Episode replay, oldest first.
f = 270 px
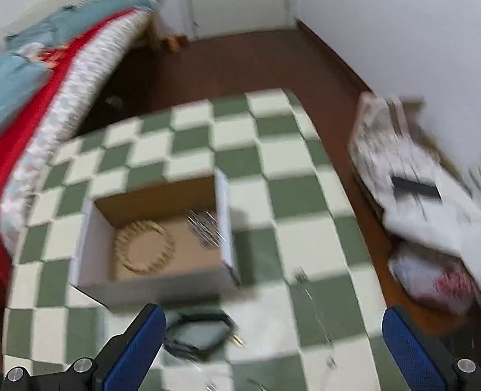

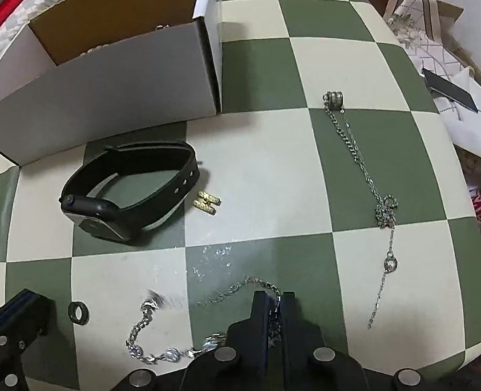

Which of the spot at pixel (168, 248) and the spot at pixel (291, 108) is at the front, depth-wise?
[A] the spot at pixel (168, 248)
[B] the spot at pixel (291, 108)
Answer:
[A] the spot at pixel (168, 248)
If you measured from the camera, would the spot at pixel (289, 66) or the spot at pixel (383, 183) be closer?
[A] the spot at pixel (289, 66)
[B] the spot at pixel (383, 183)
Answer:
[B] the spot at pixel (383, 183)
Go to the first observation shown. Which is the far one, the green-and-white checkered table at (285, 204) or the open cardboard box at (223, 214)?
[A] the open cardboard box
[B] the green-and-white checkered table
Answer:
[B] the green-and-white checkered table
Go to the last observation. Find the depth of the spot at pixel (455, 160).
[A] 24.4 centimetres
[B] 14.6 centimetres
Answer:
[B] 14.6 centimetres
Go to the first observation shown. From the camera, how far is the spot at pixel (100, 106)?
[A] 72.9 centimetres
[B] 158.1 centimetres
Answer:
[B] 158.1 centimetres
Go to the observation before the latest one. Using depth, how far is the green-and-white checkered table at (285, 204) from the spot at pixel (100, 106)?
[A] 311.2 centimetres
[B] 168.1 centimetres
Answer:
[B] 168.1 centimetres
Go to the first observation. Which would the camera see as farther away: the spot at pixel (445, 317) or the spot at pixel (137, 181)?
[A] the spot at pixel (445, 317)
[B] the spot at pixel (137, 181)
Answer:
[A] the spot at pixel (445, 317)
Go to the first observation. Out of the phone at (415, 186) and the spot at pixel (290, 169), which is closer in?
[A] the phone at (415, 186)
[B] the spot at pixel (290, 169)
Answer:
[B] the spot at pixel (290, 169)
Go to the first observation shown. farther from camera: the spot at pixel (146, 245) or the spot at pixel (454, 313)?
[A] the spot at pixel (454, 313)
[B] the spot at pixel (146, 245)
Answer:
[A] the spot at pixel (454, 313)
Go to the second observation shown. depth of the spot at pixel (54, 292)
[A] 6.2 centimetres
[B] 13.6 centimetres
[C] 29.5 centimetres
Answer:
[B] 13.6 centimetres
